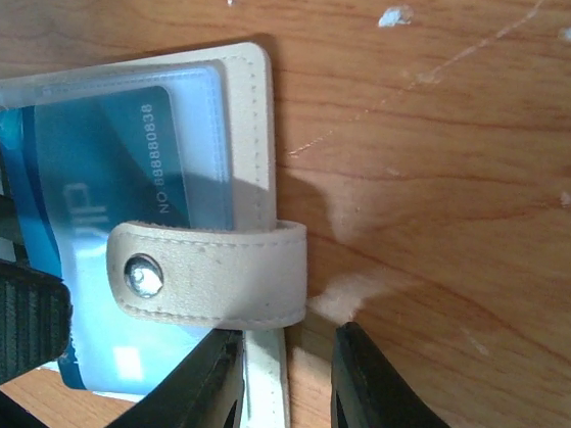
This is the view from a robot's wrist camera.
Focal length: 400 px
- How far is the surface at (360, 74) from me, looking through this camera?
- It's 0.082 meters away.
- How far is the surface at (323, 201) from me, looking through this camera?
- It's 0.092 meters away.
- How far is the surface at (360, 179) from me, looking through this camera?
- It's 0.087 meters away.
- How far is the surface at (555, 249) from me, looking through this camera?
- It's 0.074 meters away.
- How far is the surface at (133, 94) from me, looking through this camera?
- It's 0.096 meters away.
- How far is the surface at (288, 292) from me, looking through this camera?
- It's 0.086 meters away.
